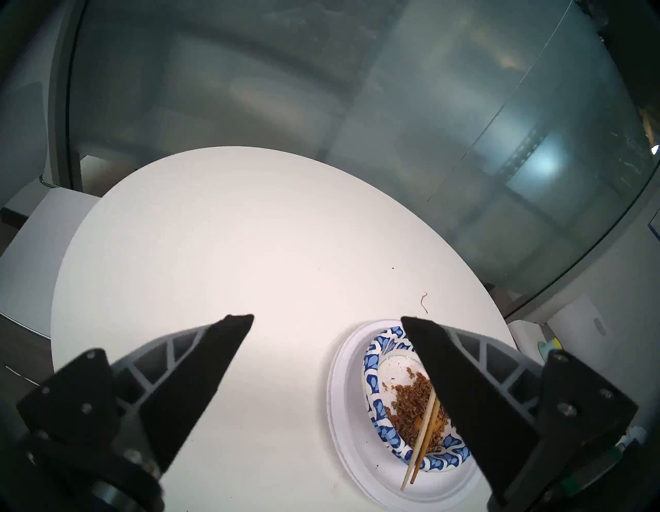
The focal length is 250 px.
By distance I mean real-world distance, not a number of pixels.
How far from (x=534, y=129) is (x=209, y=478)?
1245 mm

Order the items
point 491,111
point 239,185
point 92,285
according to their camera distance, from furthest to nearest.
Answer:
point 491,111, point 239,185, point 92,285

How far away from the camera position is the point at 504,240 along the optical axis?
1.213 metres

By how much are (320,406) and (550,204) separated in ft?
4.484

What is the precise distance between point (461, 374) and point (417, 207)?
1.051 meters

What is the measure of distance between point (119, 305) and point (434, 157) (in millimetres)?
979

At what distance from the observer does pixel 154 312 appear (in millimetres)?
267

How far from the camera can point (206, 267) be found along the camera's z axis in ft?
1.118

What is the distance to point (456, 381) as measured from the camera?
0.247ft

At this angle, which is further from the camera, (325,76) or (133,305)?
(325,76)

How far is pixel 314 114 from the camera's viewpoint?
30.47 inches

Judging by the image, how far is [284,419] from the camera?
25.4cm

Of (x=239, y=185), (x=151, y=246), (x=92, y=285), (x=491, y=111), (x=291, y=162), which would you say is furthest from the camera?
(x=491, y=111)

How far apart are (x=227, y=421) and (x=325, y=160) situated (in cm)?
84.2

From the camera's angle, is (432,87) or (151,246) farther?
(432,87)

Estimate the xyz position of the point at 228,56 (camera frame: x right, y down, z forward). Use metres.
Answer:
(-0.285, -0.560, 0.625)

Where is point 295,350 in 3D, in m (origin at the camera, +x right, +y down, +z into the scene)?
(-0.043, 0.123, 0.317)

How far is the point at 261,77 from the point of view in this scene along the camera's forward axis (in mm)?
677

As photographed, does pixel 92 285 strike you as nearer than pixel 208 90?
Yes

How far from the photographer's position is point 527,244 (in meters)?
1.233

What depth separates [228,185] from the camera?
0.487m

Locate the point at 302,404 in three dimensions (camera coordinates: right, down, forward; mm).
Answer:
(-30, 172, 275)

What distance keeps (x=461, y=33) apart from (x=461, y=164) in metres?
0.446
